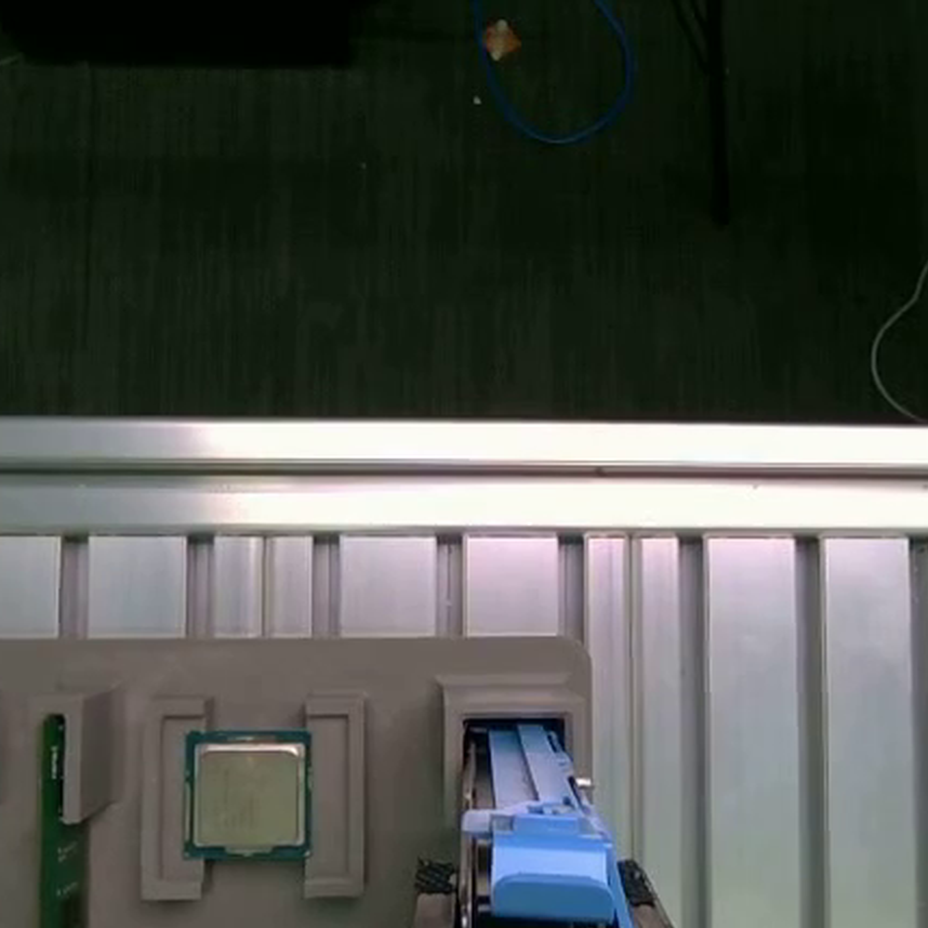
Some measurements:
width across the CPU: 0.04 m.
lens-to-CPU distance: 0.25 m.
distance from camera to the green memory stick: 0.24 m.
